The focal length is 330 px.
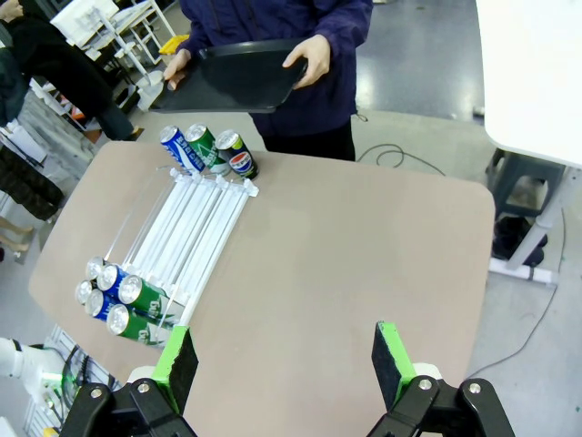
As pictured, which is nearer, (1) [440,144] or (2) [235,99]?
(2) [235,99]

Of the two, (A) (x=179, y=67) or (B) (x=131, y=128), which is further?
(B) (x=131, y=128)

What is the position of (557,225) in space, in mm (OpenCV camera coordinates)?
(1342, 2, 1280)

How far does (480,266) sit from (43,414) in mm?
1271

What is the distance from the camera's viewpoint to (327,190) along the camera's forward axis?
0.64m

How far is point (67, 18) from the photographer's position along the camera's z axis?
1869 mm

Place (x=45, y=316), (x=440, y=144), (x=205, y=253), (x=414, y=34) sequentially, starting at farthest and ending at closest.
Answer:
(x=414, y=34) → (x=45, y=316) → (x=440, y=144) → (x=205, y=253)

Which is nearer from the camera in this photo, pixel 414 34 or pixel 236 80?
pixel 236 80

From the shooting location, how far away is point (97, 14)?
205.1 centimetres

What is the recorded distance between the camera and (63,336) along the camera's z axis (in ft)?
2.83

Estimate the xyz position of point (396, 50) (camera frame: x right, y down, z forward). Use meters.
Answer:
(0.801, -1.326, 2.186)

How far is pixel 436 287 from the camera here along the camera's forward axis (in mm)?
493

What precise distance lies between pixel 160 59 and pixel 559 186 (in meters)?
3.82

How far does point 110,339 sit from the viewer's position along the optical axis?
2.071 feet

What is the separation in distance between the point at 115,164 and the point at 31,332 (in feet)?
6.92

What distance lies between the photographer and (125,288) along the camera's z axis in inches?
19.49

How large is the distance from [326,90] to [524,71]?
21.55 inches

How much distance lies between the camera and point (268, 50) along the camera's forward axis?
0.65 m

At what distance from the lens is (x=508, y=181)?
114.6 cm

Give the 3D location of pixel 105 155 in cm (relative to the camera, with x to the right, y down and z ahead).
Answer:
(-63.7, -23.8, 98.8)

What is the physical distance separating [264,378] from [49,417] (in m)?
0.82

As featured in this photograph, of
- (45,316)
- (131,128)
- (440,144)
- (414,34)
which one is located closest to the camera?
(440,144)

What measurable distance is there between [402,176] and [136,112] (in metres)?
2.96
